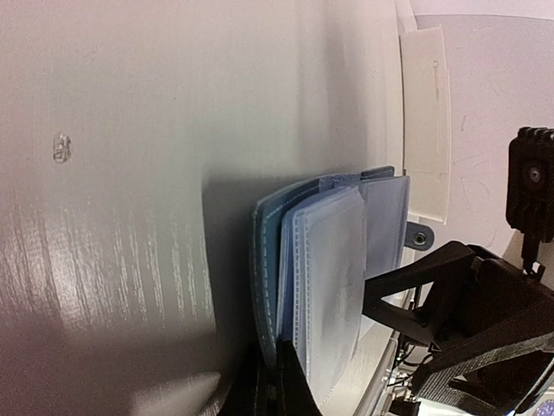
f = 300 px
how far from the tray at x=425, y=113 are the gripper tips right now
Around 35.6 centimeters
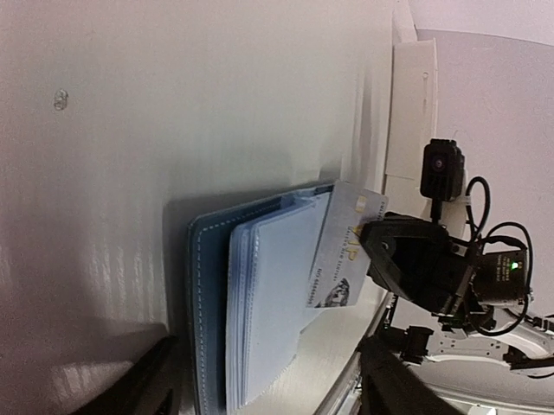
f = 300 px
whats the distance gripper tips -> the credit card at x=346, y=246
Around 11.2 centimeters
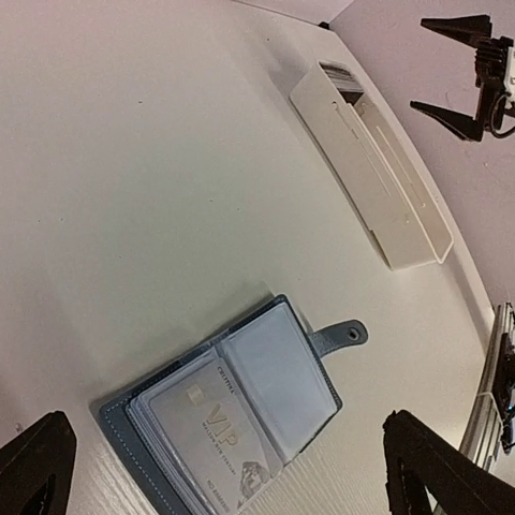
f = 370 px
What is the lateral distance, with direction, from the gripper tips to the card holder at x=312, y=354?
Right: 6.1 centimeters
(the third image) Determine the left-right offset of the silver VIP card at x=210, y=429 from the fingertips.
Left: 0.9 centimeters
